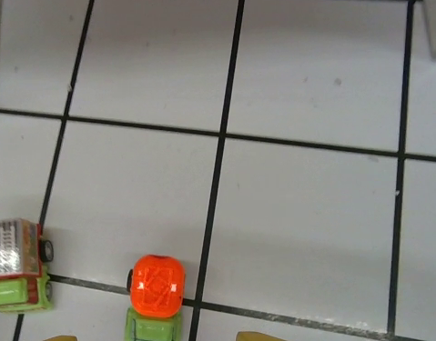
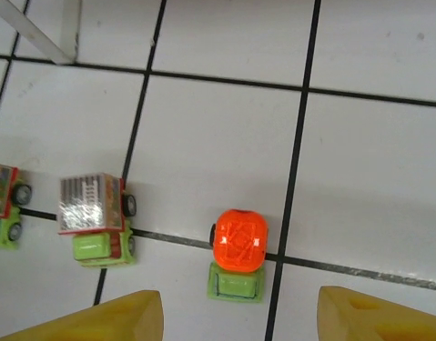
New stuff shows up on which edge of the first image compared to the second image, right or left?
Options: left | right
right
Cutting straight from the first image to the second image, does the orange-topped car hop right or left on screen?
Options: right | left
right
